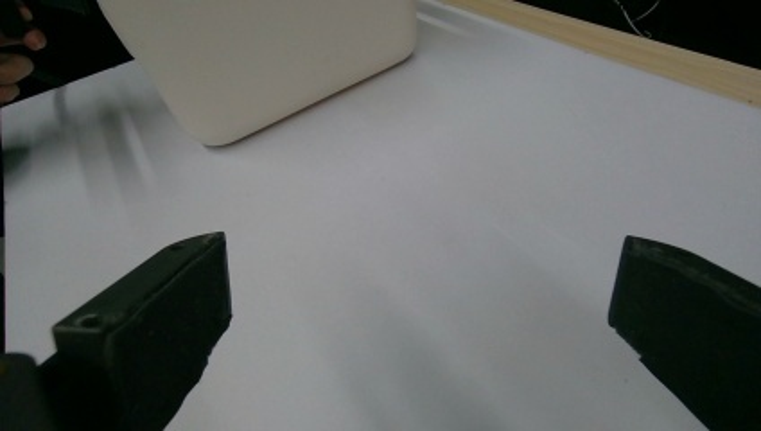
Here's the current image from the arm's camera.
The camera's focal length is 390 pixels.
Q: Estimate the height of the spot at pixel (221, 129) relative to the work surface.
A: 0.021 metres
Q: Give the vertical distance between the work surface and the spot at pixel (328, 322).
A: 0.000 metres
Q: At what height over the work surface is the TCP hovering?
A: 0.103 metres
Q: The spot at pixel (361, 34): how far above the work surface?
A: 0.048 metres
